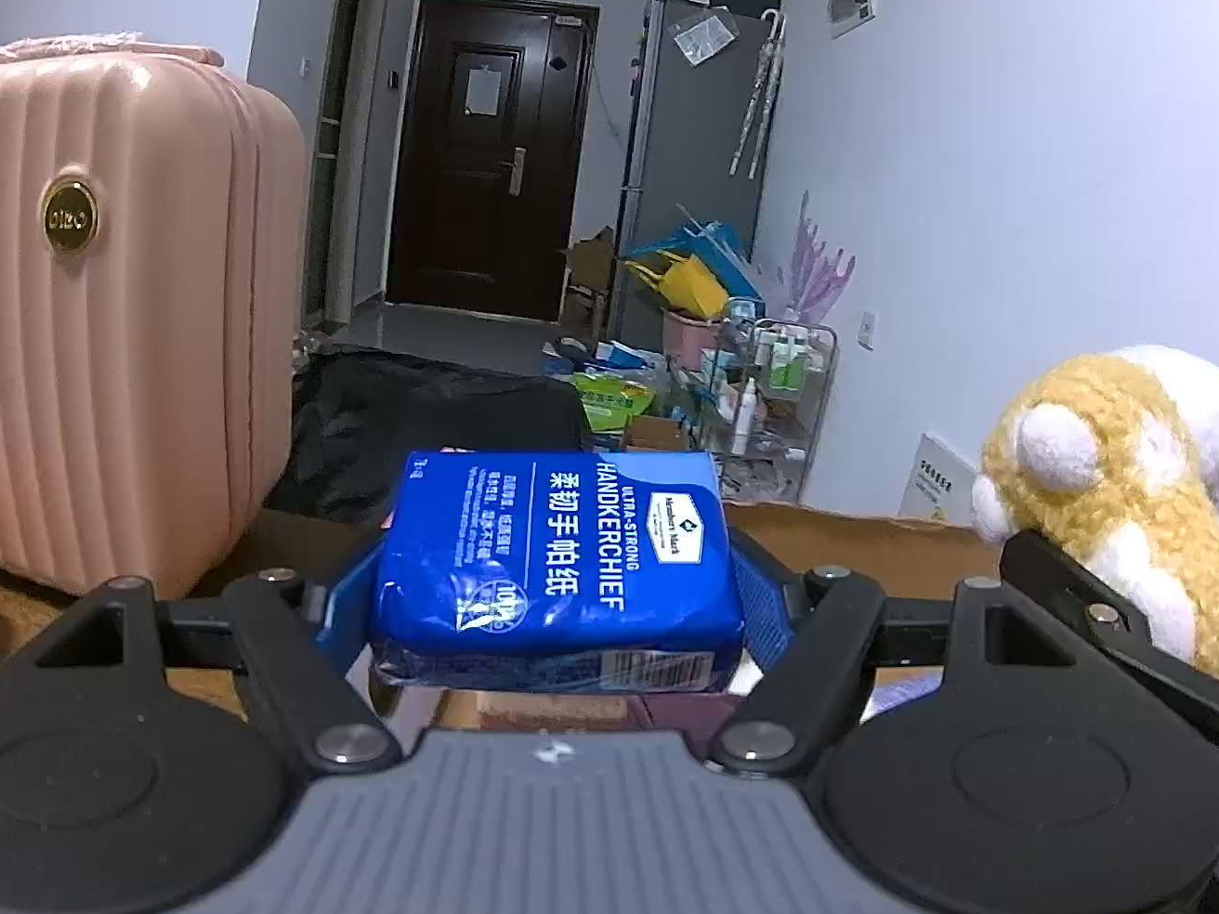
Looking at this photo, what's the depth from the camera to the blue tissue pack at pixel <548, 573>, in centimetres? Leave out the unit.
12.4

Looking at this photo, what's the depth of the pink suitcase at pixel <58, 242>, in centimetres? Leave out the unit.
19.8

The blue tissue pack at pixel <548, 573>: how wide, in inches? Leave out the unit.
2.6

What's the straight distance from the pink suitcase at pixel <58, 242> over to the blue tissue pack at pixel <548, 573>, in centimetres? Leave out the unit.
20.8

